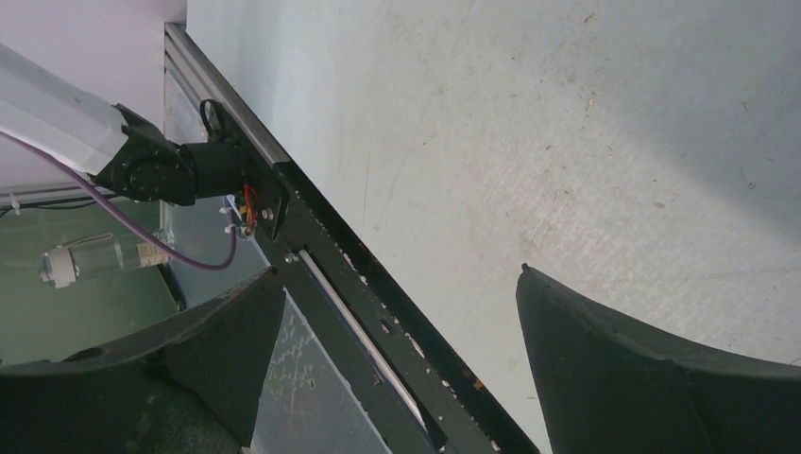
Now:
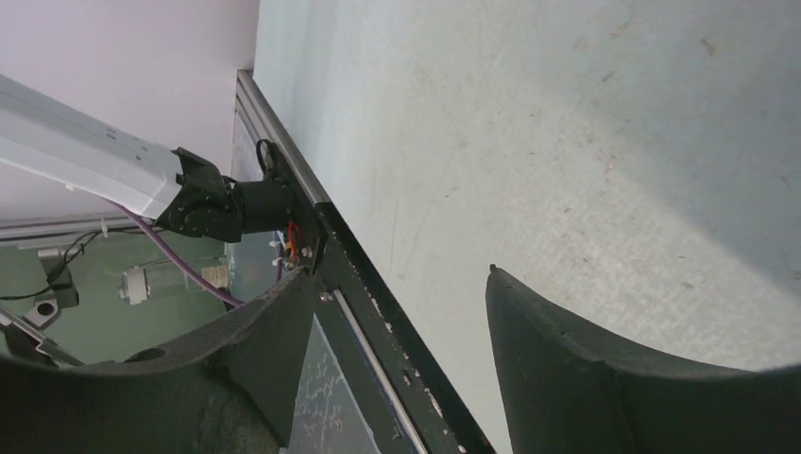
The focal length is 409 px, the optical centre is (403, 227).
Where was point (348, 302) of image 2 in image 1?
[316, 260]
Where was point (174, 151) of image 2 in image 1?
[114, 106]
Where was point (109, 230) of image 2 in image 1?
[21, 206]
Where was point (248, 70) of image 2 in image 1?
[179, 22]
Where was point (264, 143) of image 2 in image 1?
[209, 102]
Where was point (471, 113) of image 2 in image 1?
[449, 58]
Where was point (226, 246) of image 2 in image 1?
[162, 220]
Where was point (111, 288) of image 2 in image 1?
[30, 273]
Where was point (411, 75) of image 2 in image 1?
[381, 22]
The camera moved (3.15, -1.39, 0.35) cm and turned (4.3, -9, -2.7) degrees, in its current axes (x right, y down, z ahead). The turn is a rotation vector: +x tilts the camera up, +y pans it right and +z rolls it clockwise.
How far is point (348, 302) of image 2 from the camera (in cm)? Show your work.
Match in image 1: (316, 260)
Lens distortion: small
With the camera's turn undone = (316, 260) rotated by (-4.3, 9, 2.7) degrees = (379, 288)
Parallax in x = 379 − 348 = 31 px
Pixels from centre = 379 − 403 = -24 px
Depth = (focal length × move right − pixels from centre × move ahead) / parallax = (409 × 3.15 − (-24) × 0.35) / 31 = (1288.35 − (-8.4)) / 31 = 1296.75 / 31 = 41.8 cm
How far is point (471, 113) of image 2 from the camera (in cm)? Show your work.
Match in image 1: (449, 58)
Lens distortion: small
With the camera's turn undone = (449, 58) rotated by (-4.3, 9, 2.7) degrees = (521, 92)
Parallax in x = 521 − 471 = 50 px
Pixels from centre = 521 − 403 = 118 px
Depth = (focal length × move right − pixels from centre × move ahead) / parallax = (409 × 3.15 − 118 × 0.35) / 50 = (1288.35 − 41.3) / 50 = 1247.05 / 50 = 24.9 cm
